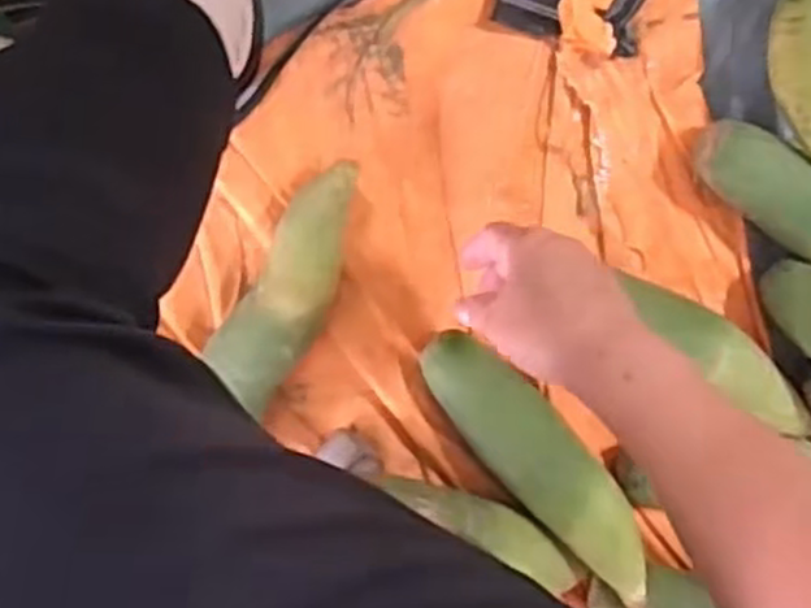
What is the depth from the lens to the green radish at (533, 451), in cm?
64.4
